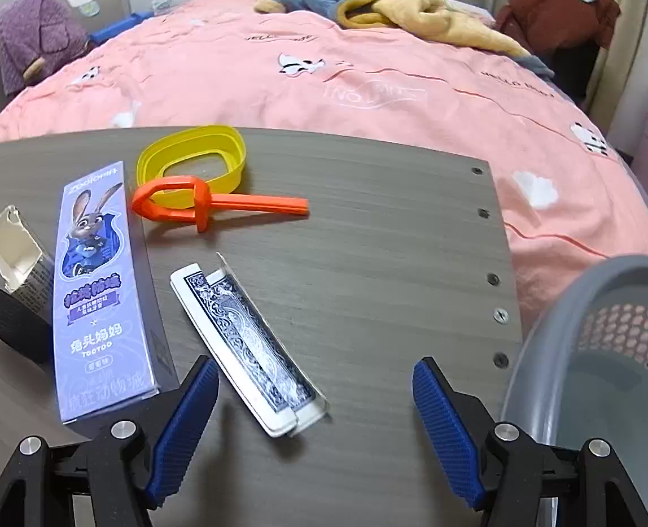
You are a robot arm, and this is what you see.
Give me the range from the camera to the orange clip @ (x=203, y=202). 6.6 inches.
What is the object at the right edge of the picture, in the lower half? A grey plastic basket
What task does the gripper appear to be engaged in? Possibly picking up tabletop items
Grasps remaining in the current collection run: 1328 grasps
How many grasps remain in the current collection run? There are 1328 grasps remaining in the current collection run.
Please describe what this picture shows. A two-fingered gripper with blue pads is positioned over a grey table holding a purple box, a card pack, a yellow ring-shaped item and an orange plastic item, with a pink-covered bed behind it.
